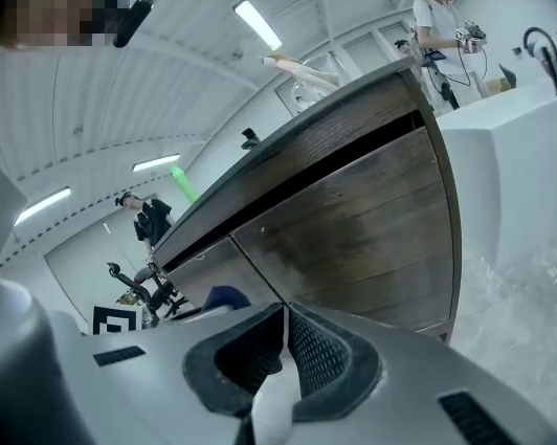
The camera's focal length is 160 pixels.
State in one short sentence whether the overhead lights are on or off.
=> The overhead lights are on.
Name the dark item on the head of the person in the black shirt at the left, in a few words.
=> A cap
Is the spot at pixel <350, 125> or is the doors at <370, 231> the farther one from the camera?
=> doors at <370, 231>
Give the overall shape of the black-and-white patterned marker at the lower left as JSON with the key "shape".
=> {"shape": "square"}
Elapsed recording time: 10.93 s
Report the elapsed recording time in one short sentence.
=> The elapsed recording time is 10.93 s.
